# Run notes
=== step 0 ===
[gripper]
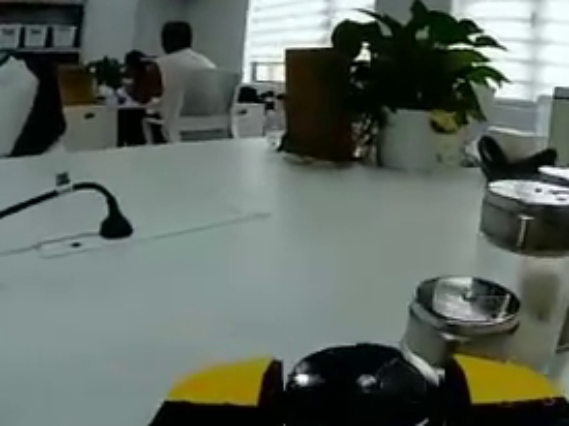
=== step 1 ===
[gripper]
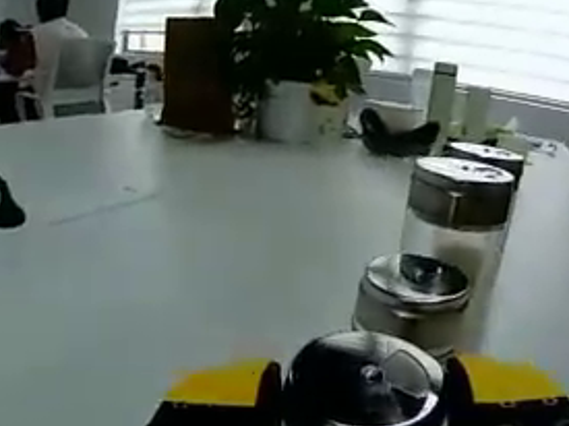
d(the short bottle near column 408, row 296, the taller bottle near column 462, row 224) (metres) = 0.06
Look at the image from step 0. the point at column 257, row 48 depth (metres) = 4.04
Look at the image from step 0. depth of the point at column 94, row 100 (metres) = 2.61
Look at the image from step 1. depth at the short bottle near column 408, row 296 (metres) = 0.15
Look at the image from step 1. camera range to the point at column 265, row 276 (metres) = 0.34
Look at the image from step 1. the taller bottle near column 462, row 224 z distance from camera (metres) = 0.19
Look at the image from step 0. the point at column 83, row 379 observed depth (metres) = 0.22
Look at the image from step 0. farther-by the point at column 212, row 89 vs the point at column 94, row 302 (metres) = 2.28
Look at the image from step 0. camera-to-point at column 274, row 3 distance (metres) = 3.78
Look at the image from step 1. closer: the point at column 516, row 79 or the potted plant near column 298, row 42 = potted plant near column 298, row 42
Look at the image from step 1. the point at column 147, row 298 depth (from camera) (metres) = 0.29
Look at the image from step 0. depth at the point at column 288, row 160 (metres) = 0.94
